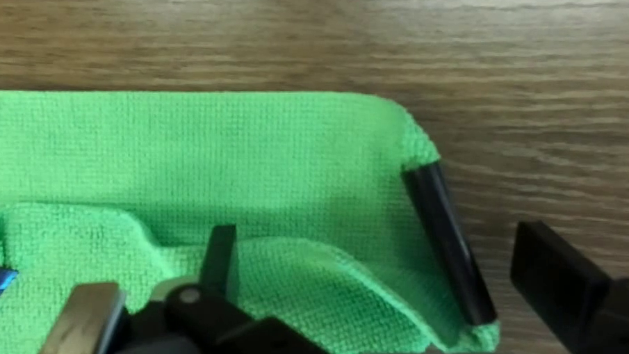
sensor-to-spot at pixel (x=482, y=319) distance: 16 cm.
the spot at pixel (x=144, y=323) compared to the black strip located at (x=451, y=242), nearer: The spot at pixel (x=144, y=323).
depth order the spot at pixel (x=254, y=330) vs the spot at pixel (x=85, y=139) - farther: The spot at pixel (x=85, y=139).
